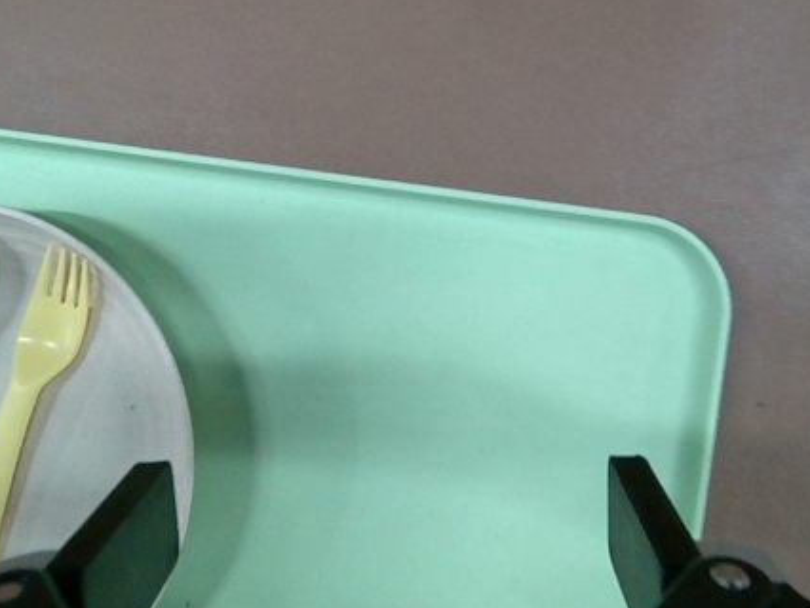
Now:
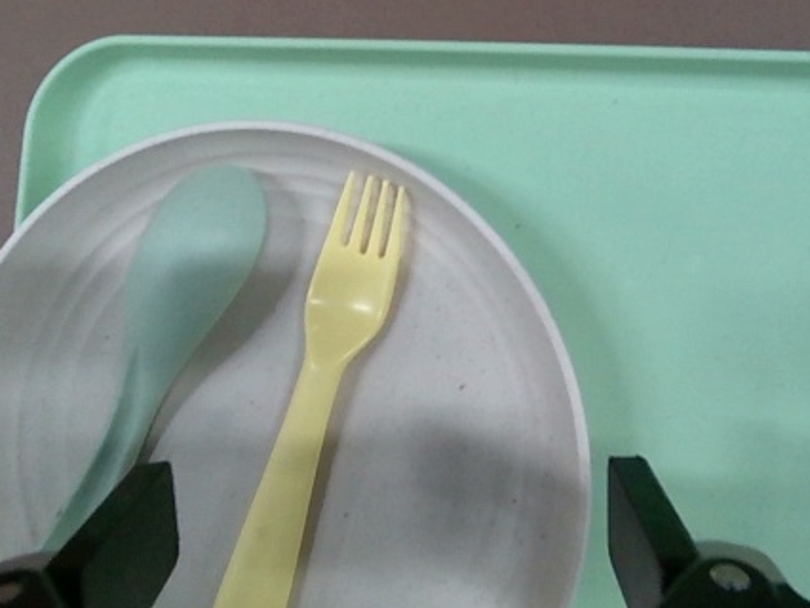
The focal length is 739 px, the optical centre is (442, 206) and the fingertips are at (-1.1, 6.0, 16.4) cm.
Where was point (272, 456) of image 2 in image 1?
out of view
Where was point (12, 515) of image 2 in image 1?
out of view
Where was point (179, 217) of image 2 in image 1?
out of view
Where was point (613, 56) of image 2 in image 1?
[262, 172]
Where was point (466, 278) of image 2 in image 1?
[138, 329]
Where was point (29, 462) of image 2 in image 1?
out of view
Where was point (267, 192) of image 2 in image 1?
out of view
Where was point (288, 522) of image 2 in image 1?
out of view
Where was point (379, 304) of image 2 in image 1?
[72, 342]
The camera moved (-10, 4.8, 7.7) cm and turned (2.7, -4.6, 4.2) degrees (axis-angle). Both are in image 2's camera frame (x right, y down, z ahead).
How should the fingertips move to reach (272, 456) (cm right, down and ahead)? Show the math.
In image 1: out of view, so can't triangulate
Depth by eye ≈ 22.3 cm
Right of the camera = (x - centre x) · depth / focal length = (272 - 442) · 22.3 / 739 = -5.1 cm
Down from the camera = (y - centre y) · depth / focal length = (456 - 206) · 22.3 / 739 = 7.5 cm
From the fingertips = (right, down, depth) - fingertips = (-5.1, 7.5, 22.3) - (-1.1, 6.0, 16.4) = (-4.0, 1.5, 5.9) cm
Between the fingers? no
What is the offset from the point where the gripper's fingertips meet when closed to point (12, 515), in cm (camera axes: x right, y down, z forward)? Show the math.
In image 1: out of view, so can't triangulate
Depth by eye ≈ 22.5 cm
Right of the camera ≈ -13.3 cm
Down from the camera ≈ 9.6 cm
From the fingertips = (right, down, depth) - fingertips = (-13.3, 9.6, 22.5) - (-1.1, 6.0, 16.4) = (-12.2, 3.6, 6.1) cm
Between the fingers? no
